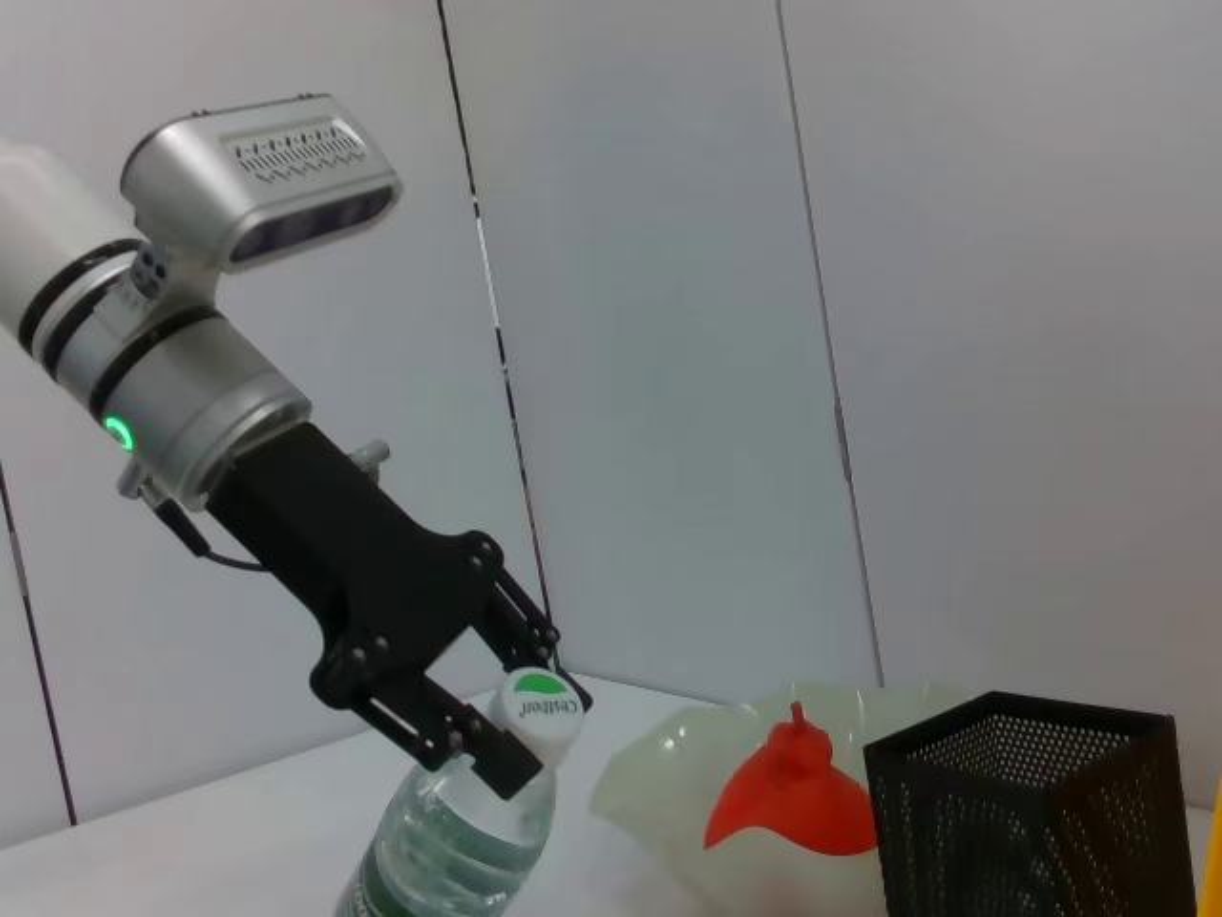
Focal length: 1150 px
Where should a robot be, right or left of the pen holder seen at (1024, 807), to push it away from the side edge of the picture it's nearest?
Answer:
right
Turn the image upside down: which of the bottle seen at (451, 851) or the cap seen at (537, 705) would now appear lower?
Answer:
the cap
